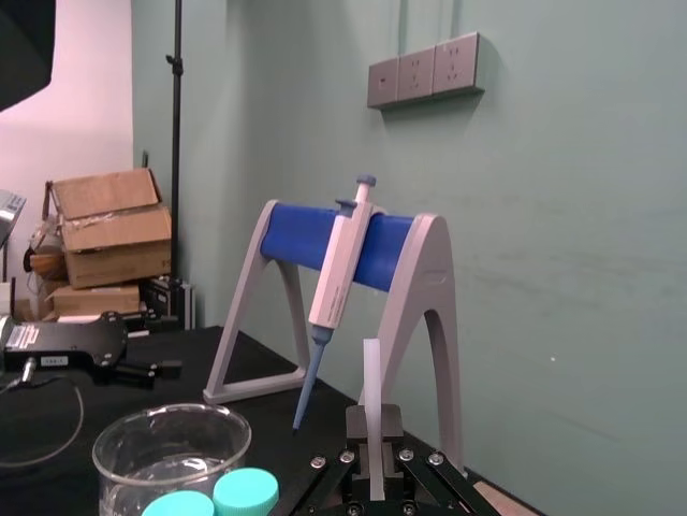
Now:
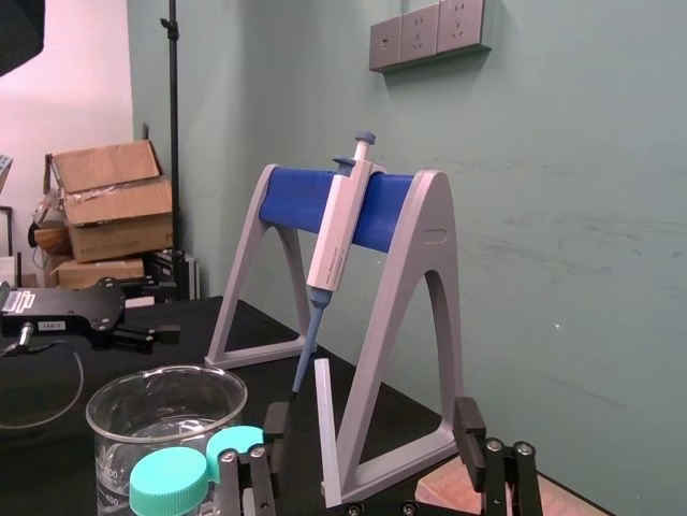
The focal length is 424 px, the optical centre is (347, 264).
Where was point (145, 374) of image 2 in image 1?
[149, 413]
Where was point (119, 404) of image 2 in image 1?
[123, 444]
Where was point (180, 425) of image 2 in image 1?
[184, 463]
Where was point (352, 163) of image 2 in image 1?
[354, 205]
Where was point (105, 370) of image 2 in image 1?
[103, 403]
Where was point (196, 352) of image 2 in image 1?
[196, 385]
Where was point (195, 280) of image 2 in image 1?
[191, 307]
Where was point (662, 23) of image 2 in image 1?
[644, 72]
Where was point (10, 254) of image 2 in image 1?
[4, 279]
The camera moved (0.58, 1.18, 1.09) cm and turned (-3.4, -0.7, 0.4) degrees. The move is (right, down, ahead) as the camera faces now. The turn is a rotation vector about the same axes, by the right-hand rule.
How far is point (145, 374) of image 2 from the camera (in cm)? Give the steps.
In image 1: (149, 413)
Lens distortion: small
With the camera's turn undone = (149, 413) rotated by (3.4, 0.7, -0.4) degrees = (160, 386)
Disparity in x = 160 − 145 = 15 px
Pixels from centre = 160 − 347 = -187 px
Depth = (focal length × move right − pixels from centre × move ahead) / disparity = (424 × 0.58 − (-187) × 1.09) / 15 = (245.92 − (-203.83)) / 15 = 449.75 / 15 = 30.0 cm
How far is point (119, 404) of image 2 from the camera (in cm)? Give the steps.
In image 1: (123, 444)
Lens distortion: small
With the camera's turn undone = (123, 444) rotated by (3.4, 0.7, -0.4) degrees = (136, 415)
Disparity in x = 136 − 119 = 17 px
Pixels from centre = 136 − 347 = -211 px
Depth = (focal length × move right − pixels from centre × move ahead) / disparity = (424 × 0.58 − (-211) × 1.09) / 17 = (245.92 − (-229.99)) / 17 = 475.91 / 17 = 28.0 cm
